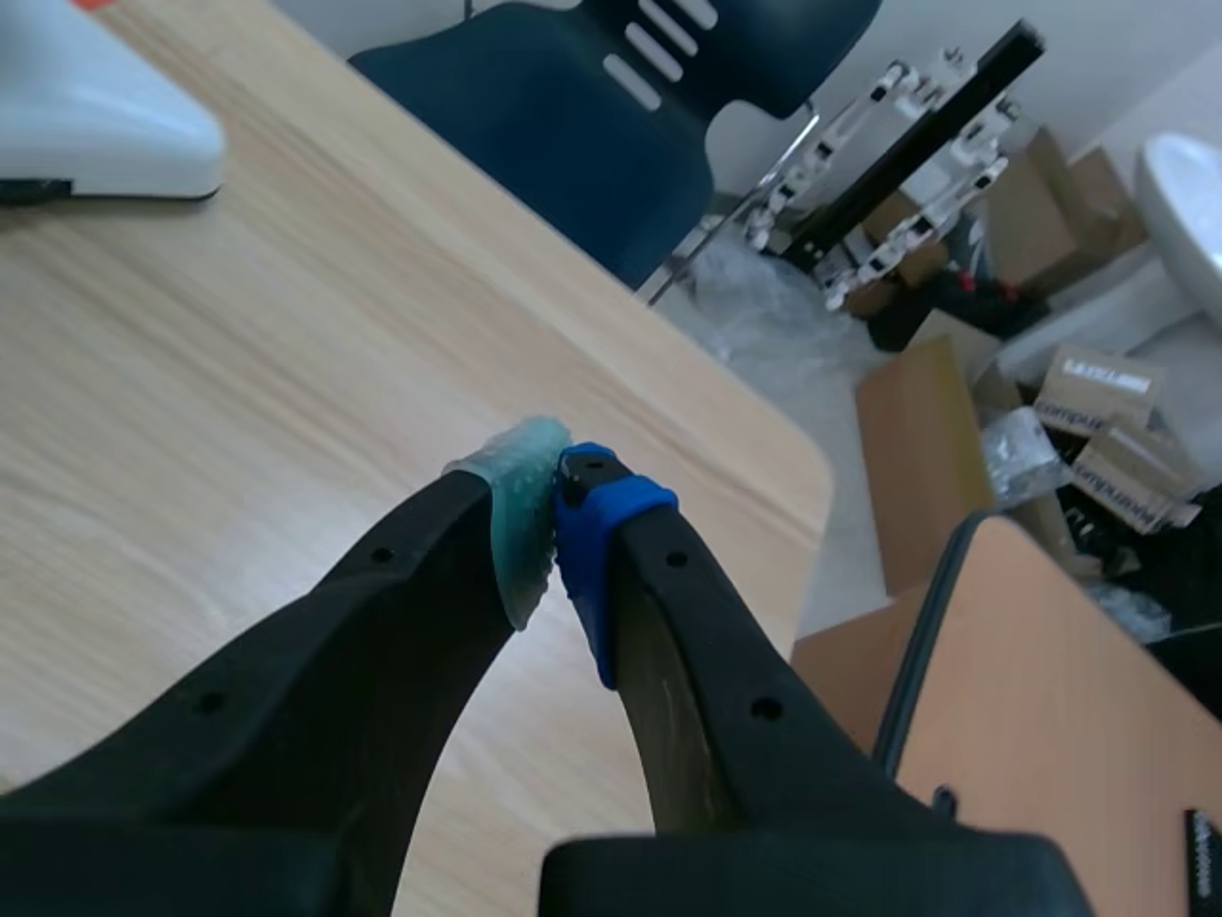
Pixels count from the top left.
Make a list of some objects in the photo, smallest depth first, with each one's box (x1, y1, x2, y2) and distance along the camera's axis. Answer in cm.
1. white plastic device: [0, 0, 225, 204]; 31.5 cm
2. dark blue chair: [351, 0, 880, 288]; 109.1 cm
3. black metal stand: [781, 21, 1044, 271]; 129.9 cm
4. cardboard box: [1071, 418, 1201, 533]; 151.9 cm
5. clear plastic bag: [981, 407, 1071, 508]; 155.5 cm
6. clear plastic bag: [1086, 583, 1172, 644]; 156.2 cm
7. cardboard box: [857, 311, 1081, 596]; 159.7 cm
8. white plastic device: [823, 151, 1008, 311]; 160.5 cm
9. cardboard box: [1033, 344, 1165, 436]; 160.9 cm
10. clear plastic bag: [672, 235, 886, 395]; 167.8 cm
11. cardboard box: [861, 191, 949, 288]; 174.3 cm
12. cardboard box: [909, 309, 1023, 411]; 175.7 cm
13. cardboard box: [844, 279, 901, 319]; 185.8 cm
14. cardboard box: [983, 128, 1146, 296]; 187.6 cm

